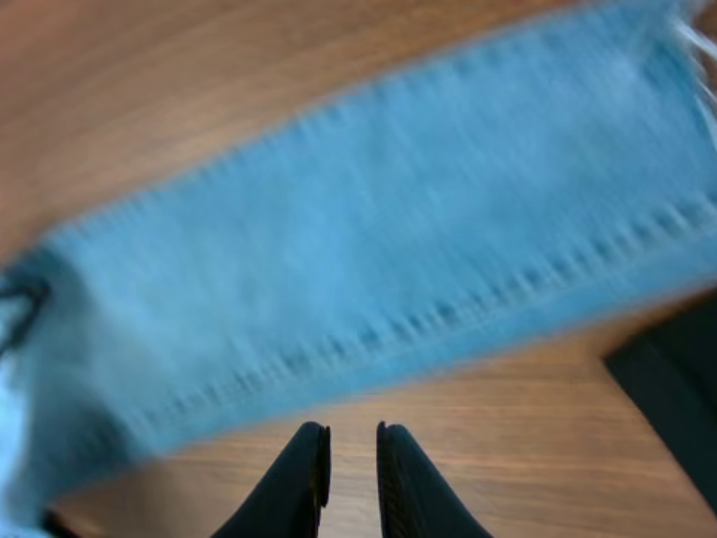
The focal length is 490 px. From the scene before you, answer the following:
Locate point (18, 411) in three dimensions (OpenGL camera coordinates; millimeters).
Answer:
(-301, -126, -422)

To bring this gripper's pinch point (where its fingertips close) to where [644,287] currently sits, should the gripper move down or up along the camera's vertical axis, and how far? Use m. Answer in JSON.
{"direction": "up", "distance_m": 0.026}

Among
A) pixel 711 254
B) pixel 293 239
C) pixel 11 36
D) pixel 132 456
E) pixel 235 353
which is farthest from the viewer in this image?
pixel 11 36

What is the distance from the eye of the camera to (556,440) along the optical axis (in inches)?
9.20

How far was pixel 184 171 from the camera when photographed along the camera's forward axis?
1.071ft

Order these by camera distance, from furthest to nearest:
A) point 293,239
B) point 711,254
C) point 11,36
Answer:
point 11,36 > point 293,239 > point 711,254

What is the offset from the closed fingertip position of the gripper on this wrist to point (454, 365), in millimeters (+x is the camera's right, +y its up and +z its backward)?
(51, -16, -158)

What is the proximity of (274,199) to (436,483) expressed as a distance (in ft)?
0.816

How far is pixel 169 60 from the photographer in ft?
1.074

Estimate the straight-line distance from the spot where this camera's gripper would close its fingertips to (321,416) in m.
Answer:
0.202

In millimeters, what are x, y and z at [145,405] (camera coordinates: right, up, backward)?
(-156, -100, -353)

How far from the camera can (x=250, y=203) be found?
30.4cm

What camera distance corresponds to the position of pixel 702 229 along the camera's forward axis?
20.5cm

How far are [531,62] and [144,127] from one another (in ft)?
0.849

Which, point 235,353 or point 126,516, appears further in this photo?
point 126,516

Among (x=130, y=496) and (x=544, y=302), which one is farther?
(x=130, y=496)

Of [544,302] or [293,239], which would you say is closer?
[544,302]

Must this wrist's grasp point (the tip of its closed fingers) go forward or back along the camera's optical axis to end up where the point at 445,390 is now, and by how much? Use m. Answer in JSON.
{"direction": "forward", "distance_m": 0.161}

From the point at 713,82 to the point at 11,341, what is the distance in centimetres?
45.9

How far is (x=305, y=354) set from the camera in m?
0.292

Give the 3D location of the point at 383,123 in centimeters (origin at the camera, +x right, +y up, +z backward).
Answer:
(1.3, 7.9, -26.4)

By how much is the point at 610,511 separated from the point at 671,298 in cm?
10.3

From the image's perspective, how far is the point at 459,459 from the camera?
25.5cm

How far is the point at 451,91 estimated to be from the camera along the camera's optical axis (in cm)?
24.7

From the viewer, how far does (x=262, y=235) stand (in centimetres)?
30.1

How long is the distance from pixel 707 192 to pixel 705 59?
55 millimetres

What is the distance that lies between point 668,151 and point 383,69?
0.144 metres
